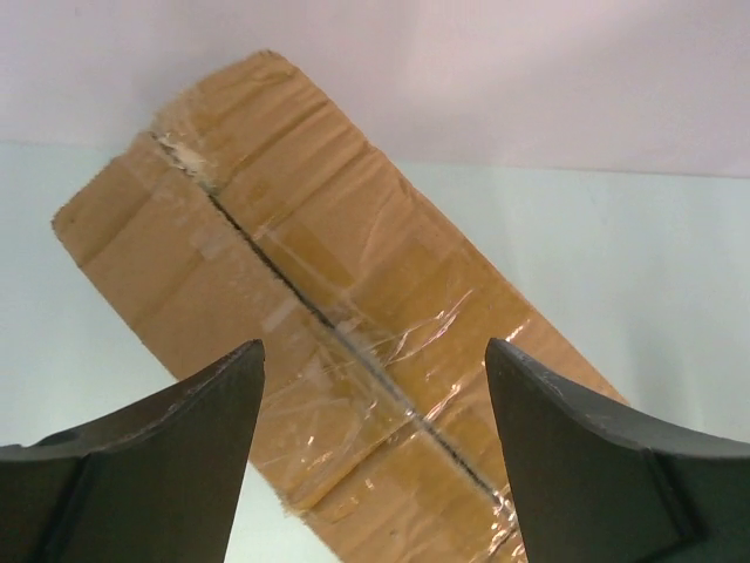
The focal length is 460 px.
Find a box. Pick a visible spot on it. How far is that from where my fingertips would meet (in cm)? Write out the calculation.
Where the fingertips would meet: at (373, 339), depth ≈ 14.9 cm
Box: at (251, 217), depth ≈ 19.8 cm
Forward = object depth - fingertip depth = 19.8 - 14.9 = 4.9 cm
Right of the fingertips ≈ -5.3 cm
Down from the fingertips ≈ -4.7 cm
Straight-line distance = √(forward² + right² + down²) = √(4.9² + (-5.3)² + (-4.7)²) = 8.6 cm
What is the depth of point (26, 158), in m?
0.39
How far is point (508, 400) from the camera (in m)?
0.12
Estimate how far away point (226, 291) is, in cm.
19.3
